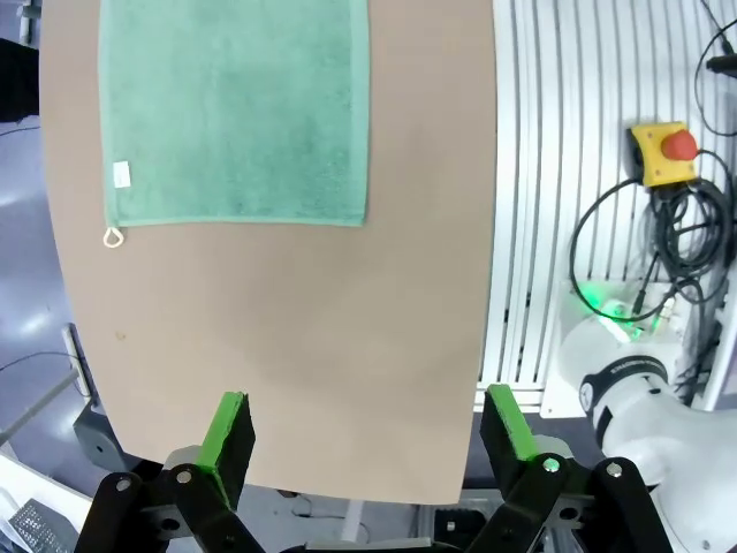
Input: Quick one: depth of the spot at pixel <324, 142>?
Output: 40.3 centimetres.
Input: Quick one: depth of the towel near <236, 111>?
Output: 40.3 centimetres.
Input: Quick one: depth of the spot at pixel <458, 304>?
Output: 44.4 centimetres.
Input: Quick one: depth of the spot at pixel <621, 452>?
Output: 36.9 centimetres.
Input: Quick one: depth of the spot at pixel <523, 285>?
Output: 56.8 centimetres.
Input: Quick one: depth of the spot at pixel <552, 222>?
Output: 53.0 centimetres.
